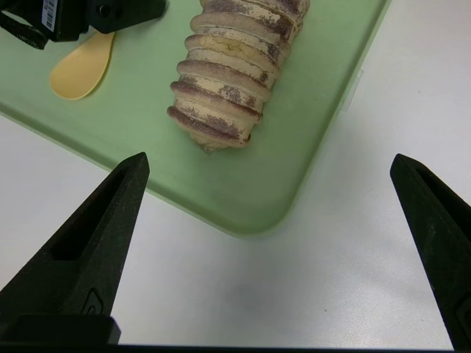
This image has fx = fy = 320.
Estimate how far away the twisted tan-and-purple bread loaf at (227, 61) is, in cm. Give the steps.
Real size: about 6.3 cm
Edge pixels: (185, 43), (273, 81)
Size in the image = sqrt((273 - 185)^2 + (81 - 43)^2) = 96 px
Depth = focal length * real size / size in the image = 320 * 6.3 / 96 = 21.0 cm
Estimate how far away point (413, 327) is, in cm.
19.8
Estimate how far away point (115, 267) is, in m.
0.089
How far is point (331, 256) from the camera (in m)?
0.211
